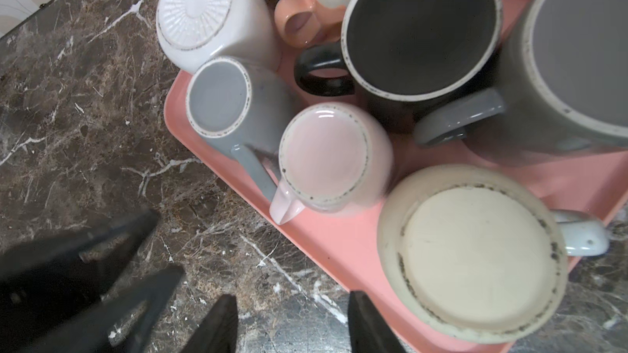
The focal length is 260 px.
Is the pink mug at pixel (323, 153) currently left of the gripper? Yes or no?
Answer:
no
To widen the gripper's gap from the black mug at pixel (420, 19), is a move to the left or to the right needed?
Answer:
left
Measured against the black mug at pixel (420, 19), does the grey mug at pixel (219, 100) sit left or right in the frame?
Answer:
left
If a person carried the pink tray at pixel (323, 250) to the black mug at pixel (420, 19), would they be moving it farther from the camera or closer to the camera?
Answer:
closer
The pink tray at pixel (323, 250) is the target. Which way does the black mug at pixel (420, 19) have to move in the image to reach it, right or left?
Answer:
left
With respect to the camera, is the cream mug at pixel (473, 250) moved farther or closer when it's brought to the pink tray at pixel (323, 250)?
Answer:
farther
